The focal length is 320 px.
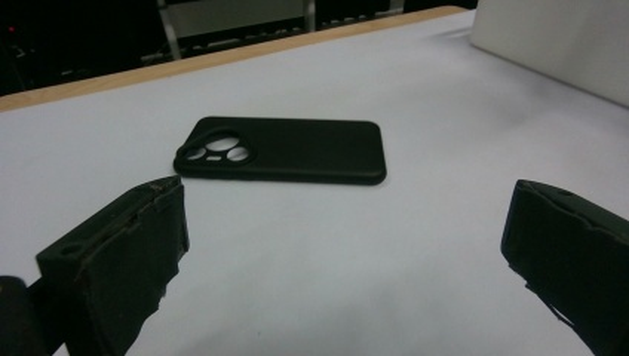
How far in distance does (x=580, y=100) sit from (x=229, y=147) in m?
0.363

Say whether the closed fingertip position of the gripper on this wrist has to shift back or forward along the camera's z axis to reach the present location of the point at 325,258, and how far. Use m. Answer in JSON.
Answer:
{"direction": "forward", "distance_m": 0.080}

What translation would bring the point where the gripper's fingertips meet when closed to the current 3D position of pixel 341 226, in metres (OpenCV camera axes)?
(0.008, 0.024, 0.099)

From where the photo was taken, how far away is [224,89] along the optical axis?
0.355 meters

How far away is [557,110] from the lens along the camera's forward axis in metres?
0.321

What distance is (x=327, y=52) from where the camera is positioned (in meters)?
0.433

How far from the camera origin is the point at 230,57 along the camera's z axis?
471 mm

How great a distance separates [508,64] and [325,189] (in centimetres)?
32.5

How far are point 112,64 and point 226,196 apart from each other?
1.701m

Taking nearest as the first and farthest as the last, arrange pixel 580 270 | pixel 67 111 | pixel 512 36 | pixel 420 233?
pixel 580 270 → pixel 420 233 → pixel 67 111 → pixel 512 36

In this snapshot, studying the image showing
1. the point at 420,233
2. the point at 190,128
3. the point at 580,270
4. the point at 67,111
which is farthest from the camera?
the point at 67,111

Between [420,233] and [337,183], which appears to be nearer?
[420,233]

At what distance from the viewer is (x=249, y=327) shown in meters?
0.164

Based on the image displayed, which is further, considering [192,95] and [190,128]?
[192,95]

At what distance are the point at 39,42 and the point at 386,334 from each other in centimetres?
199.0

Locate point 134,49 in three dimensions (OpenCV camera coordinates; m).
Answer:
(-0.821, -0.586, 1.455)

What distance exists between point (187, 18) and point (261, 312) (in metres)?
1.657

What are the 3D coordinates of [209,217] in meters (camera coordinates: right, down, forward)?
(-0.071, 0.026, 0.218)

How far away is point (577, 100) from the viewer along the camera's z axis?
0.337 meters

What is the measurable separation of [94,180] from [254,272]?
15.6 centimetres

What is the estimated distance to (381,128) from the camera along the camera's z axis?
298 millimetres

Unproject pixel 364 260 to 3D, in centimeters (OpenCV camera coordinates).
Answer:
(3.0, 4.9, 19.3)

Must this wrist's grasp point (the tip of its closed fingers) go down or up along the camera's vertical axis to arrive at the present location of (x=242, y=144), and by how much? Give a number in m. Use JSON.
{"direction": "up", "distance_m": 0.035}

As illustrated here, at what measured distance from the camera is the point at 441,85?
36.1 cm

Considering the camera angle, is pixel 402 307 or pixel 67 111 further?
pixel 67 111

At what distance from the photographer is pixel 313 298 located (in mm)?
175

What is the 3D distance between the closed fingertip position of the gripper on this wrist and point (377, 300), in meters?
0.088
